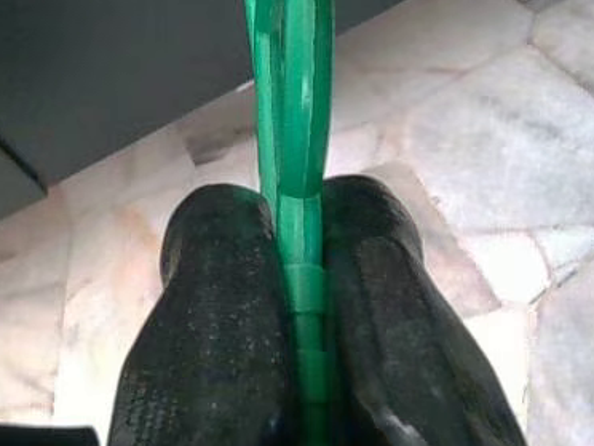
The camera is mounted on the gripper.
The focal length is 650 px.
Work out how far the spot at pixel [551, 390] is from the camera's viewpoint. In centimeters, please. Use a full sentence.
From the lens, the spot at pixel [551, 390] is about 77.4 cm away.
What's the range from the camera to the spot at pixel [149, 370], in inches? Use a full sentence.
The range from the camera to the spot at pixel [149, 370] is 2.4 in.
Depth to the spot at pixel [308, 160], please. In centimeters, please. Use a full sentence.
The estimated depth of the spot at pixel [308, 160] from the camera is 7.7 cm.
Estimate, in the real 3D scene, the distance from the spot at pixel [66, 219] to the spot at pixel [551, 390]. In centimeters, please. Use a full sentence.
As the crow flies, the spot at pixel [66, 219] to the spot at pixel [551, 390] is 72.4 cm.
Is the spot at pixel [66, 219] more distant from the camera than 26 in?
Yep
